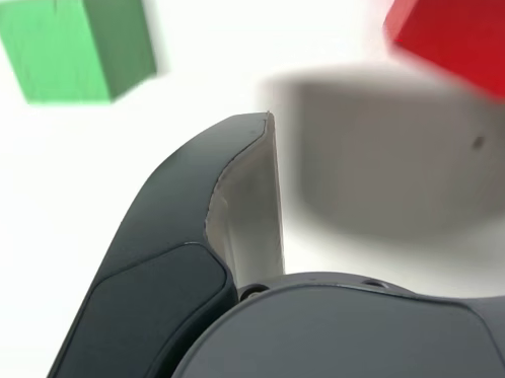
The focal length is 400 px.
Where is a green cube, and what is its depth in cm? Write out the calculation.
Location: (72, 43)
Edges: (8, 58), (149, 35)
Span in pixels = sqrt((149 - 8)^2 + (58 - 35)^2) = 143 px
Actual span: about 5.5 cm
Distance from the camera = focal length * actual span / span in pixels = 400 * 5.5 / 143 = 15.4 cm
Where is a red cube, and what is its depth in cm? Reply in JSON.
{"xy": [492, 5], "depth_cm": 10.7}
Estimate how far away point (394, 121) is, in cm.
17.2
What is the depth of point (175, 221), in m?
0.08
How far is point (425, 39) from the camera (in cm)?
11.4
